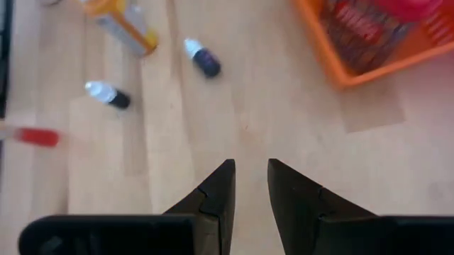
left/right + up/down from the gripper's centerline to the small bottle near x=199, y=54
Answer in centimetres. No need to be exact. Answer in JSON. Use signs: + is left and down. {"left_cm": 4, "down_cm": -4}
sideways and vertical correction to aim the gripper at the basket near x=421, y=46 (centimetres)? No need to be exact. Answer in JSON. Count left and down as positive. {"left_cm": -15, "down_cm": -5}
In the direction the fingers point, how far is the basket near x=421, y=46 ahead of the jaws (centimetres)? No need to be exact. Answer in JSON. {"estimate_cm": 11}
